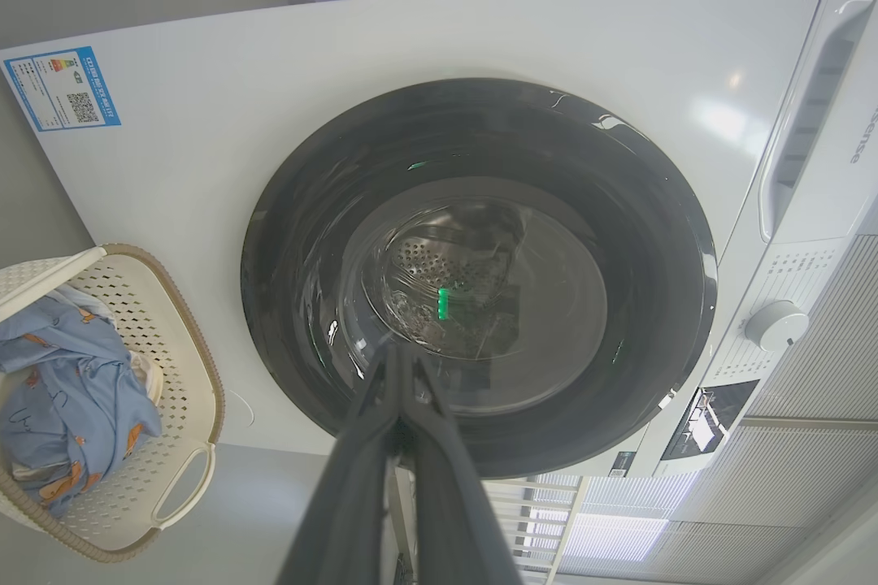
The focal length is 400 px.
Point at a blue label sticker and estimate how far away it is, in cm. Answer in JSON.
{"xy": [58, 78], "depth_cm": 34.1}
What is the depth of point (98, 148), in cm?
37.4
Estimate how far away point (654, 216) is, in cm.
32.4
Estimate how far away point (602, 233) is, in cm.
35.9
